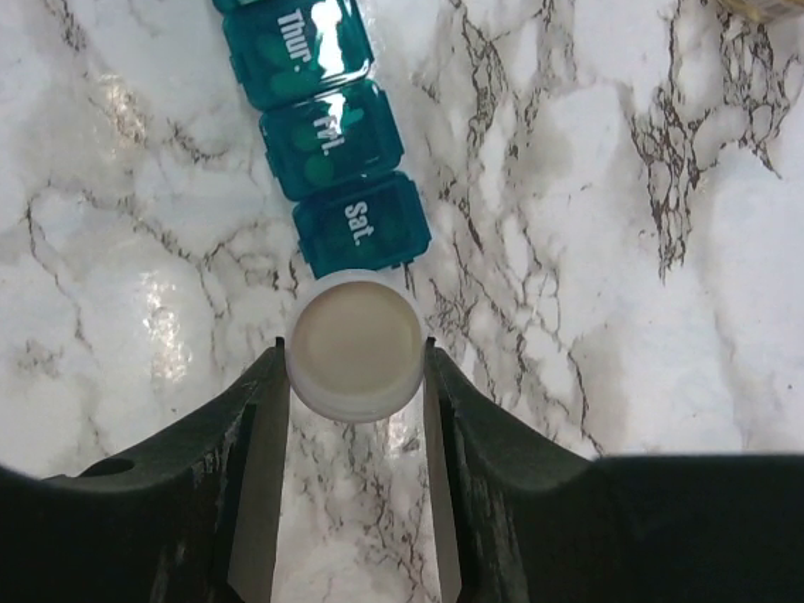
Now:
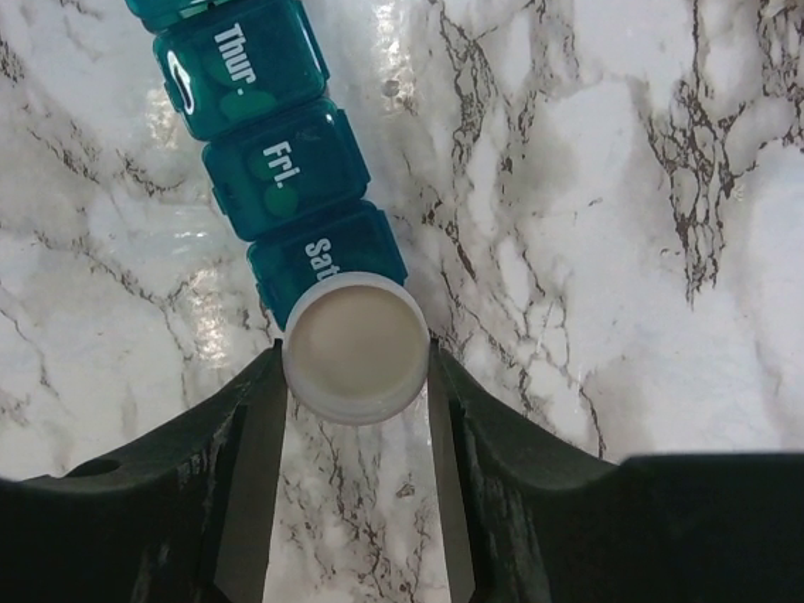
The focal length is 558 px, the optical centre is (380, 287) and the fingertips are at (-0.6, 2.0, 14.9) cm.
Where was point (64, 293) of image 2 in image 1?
[105, 250]
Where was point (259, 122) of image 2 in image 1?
[310, 97]
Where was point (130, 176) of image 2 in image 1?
[178, 143]
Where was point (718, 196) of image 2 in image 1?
[686, 186]
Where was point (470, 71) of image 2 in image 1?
[486, 68]
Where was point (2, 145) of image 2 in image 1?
[58, 108]
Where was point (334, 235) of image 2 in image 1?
[371, 200]
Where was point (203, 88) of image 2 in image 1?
[256, 66]
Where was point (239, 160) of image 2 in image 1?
[290, 129]
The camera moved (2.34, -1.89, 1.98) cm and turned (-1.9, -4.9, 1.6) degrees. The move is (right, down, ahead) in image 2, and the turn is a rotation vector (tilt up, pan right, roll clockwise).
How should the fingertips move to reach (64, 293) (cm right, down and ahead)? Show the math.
Match in image 1: (105, 250)
Lens distortion: small
With the camera's turn undone = (105, 250) rotated by (1.9, 4.9, -1.6) degrees = (160, 240)
Disparity in x = 160 - 64 = 96 px
Pixels from centre = 160 - 380 = -220 px
Depth = (focal length * move right - pixels from centre * move ahead) / disparity = (558 * 2.34 - (-220) * 1.98) / 96 = (1305.72 - (-435.6)) / 96 = 1741.32 / 96 = 18.1 cm
Right of the camera = (x - centre x) * depth / focal length = (64 - 380) * 18.1 / 558 = -10.3 cm
Down from the camera = (y - centre y) * depth / focal length = (293 - 287) * 18.1 / 558 = 0.2 cm
From the fingertips = (right, down, depth) - fingertips = (-10.3, 0.2, 18.1) - (-0.6, 2.0, 14.9) = (-9.7, -1.8, 3.2) cm
Would closing now pinch that exact spot? no
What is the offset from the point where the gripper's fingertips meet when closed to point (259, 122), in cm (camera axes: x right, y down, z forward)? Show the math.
Match in image 1: (310, 97)
Lens distortion: small
With the camera's turn undone = (310, 97) rotated by (1.9, 4.9, -1.6) degrees = (352, 79)
Disparity in x = 352 - 259 = 93 px
Pixels from centre = 352 - 380 = -28 px
Depth = (focal length * move right - pixels from centre * move ahead) / disparity = (558 * 2.34 - (-28) * 1.98) / 93 = (1305.72 - (-55.44)) / 93 = 1361.16 / 93 = 14.6 cm
Right of the camera = (x - centre x) * depth / focal length = (259 - 380) * 14.6 / 558 = -3.2 cm
Down from the camera = (y - centre y) * depth / focal length = (122 - 287) * 14.6 / 558 = -4.3 cm
From the fingertips = (right, down, depth) - fingertips = (-3.2, -4.3, 14.6) - (-0.6, 2.0, 14.9) = (-2.6, -6.3, -0.3) cm
Would closing now pinch that exact spot? no
